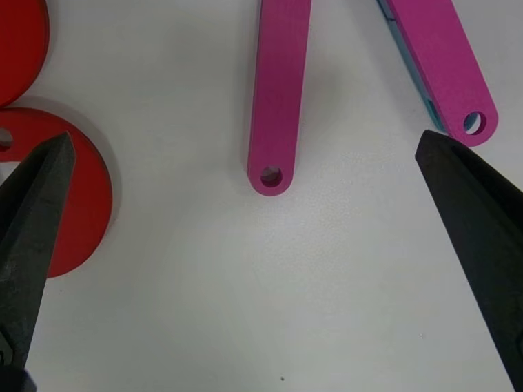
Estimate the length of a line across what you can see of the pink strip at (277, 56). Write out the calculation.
Actual size: about 1.8 cm
Endpoints: (257, 54), (305, 59)
Apparent size = sqrt((305 - 257)^2 + (59 - 54)^2) = 48 px
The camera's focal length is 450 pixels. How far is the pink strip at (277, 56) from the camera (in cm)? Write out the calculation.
Depth = focal length * actual size / apparent size = 450 * 1.8 / 48 = 16.9 cm
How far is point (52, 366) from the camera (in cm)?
20.5
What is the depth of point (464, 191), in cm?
9.8
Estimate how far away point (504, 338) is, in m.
0.087
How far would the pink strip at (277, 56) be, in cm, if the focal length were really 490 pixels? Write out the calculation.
Depth = focal length * actual size / apparent size = 490 * 1.8 / 48 = 18.4 cm
